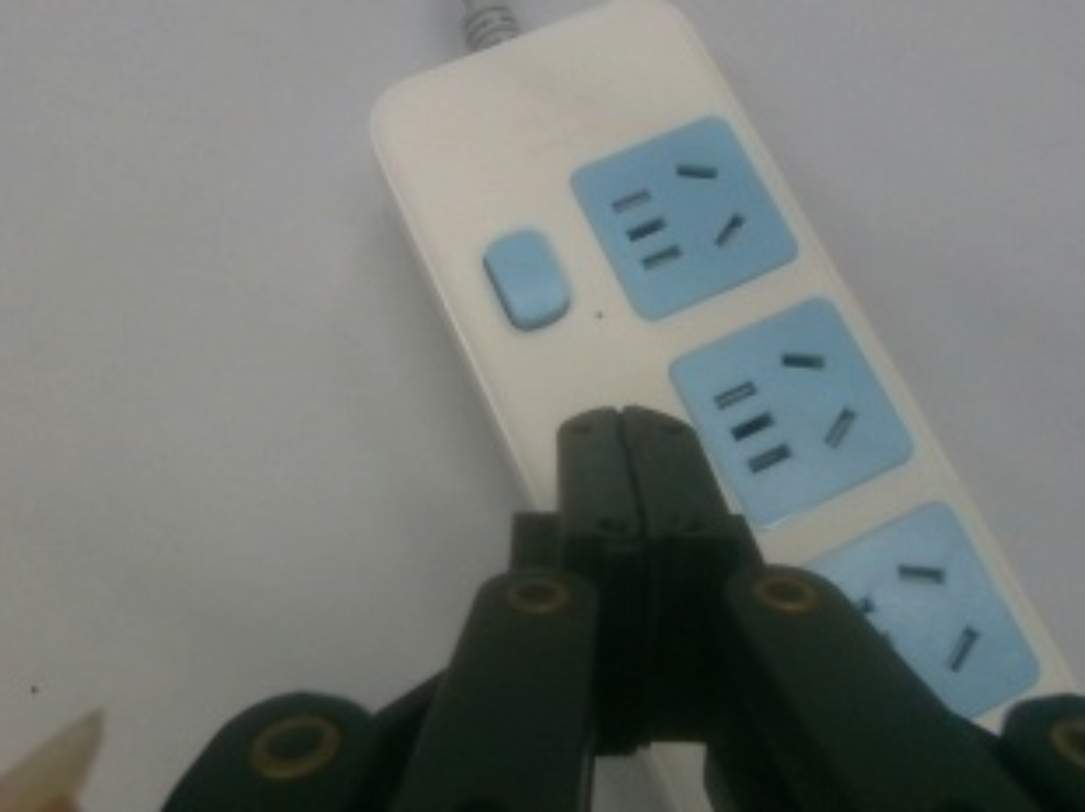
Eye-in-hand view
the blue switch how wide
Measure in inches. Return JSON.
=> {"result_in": 0.5}
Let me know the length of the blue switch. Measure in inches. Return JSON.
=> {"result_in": 0.7}
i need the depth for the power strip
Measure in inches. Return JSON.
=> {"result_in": 5.4}
